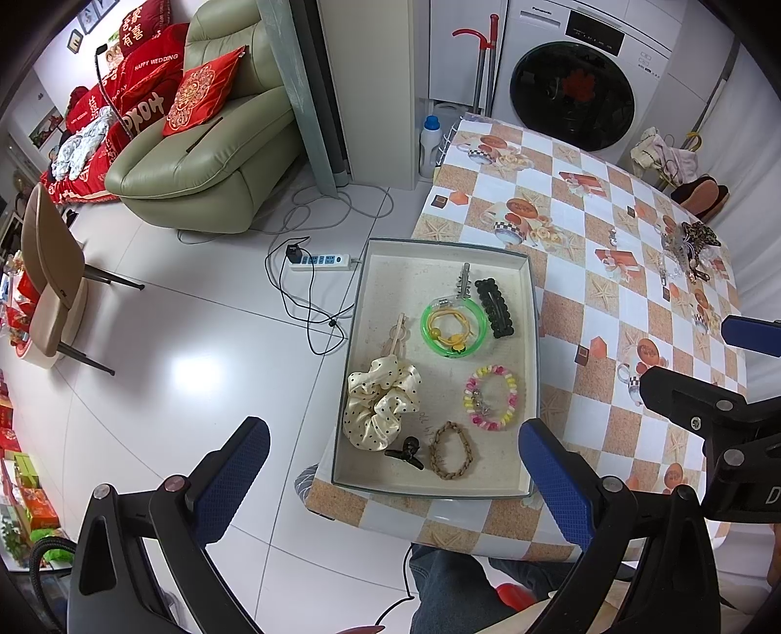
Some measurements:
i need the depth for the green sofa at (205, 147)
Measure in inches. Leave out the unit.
24.1

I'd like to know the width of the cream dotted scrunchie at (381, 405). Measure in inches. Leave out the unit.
2.9

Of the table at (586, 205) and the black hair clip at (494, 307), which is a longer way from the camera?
table

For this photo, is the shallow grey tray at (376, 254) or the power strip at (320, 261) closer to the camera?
shallow grey tray

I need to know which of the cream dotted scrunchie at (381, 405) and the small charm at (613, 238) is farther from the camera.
small charm

